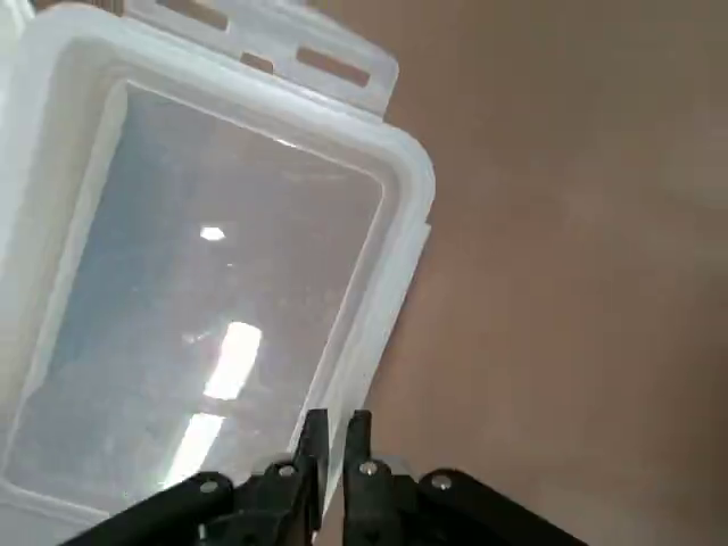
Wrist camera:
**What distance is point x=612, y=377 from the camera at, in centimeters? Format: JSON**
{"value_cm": 32.4}

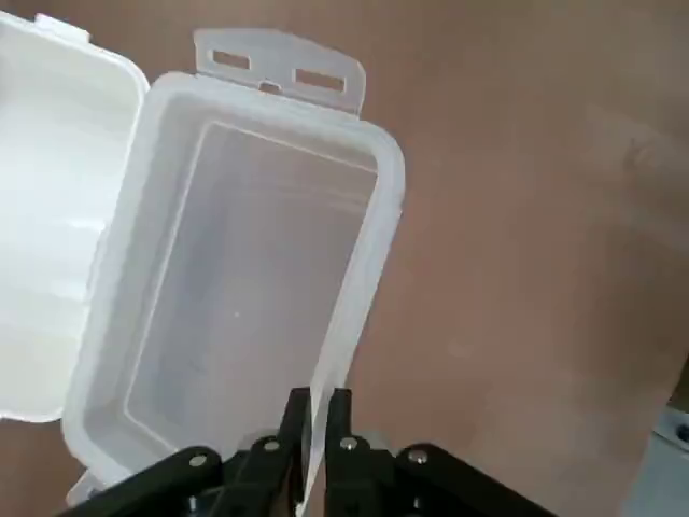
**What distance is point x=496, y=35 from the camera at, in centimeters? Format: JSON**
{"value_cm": 35.7}

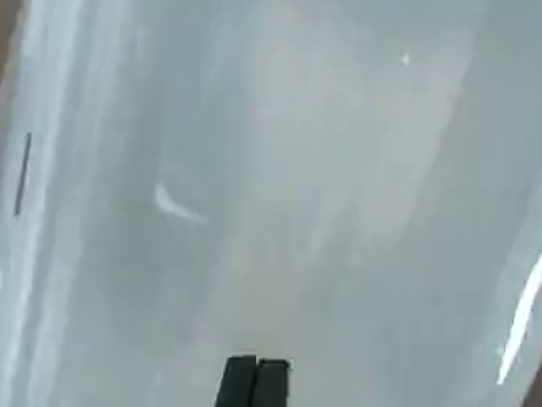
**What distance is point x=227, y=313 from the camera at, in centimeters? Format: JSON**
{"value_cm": 30.6}

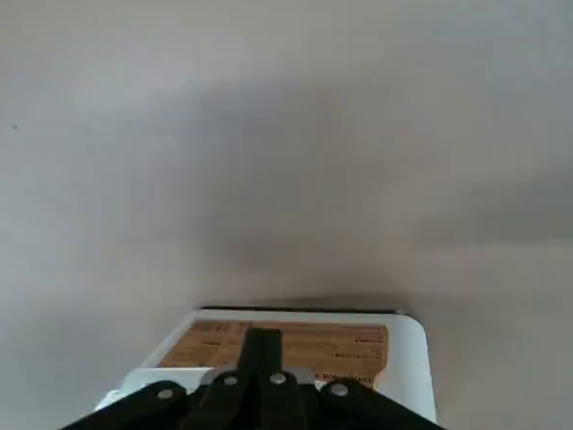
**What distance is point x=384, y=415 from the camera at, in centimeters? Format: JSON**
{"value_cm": 9.0}

